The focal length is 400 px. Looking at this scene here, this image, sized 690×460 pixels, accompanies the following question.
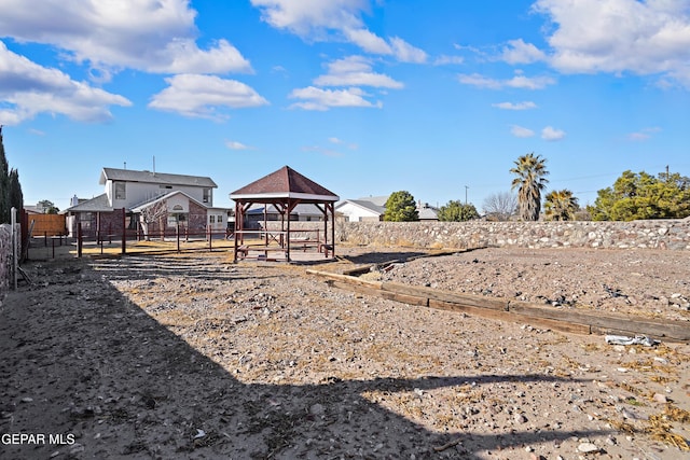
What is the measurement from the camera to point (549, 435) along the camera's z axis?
9.66ft

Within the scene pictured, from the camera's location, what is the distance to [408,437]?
2975 millimetres

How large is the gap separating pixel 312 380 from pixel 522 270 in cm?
671

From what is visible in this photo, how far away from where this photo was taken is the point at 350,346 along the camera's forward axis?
196 inches

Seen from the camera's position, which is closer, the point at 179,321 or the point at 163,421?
the point at 163,421

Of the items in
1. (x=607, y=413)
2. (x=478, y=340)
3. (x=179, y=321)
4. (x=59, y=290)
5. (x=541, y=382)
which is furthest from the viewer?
(x=59, y=290)

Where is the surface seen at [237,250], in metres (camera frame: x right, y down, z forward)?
(-3.88, 0.74, 14.42)

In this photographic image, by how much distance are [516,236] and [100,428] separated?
18447mm

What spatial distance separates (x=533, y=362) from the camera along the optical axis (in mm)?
4418

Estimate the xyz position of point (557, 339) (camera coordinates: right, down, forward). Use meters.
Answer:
(2.81, 1.45, 5.26)

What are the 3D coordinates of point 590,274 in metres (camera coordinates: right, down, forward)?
(5.17, 0.93, 8.40)

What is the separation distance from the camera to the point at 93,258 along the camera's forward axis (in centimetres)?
1506

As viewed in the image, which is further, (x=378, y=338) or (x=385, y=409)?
(x=378, y=338)

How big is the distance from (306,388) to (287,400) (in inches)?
10.4

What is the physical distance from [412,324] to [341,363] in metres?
1.91

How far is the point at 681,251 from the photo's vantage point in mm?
14031

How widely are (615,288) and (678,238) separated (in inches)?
404

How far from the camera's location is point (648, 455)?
2715 mm

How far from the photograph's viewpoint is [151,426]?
10.5ft

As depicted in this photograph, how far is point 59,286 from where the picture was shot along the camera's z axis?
30.3 ft

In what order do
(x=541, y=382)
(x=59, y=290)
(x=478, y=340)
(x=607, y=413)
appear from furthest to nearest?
(x=59, y=290), (x=478, y=340), (x=541, y=382), (x=607, y=413)

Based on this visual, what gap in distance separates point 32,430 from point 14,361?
1.88m
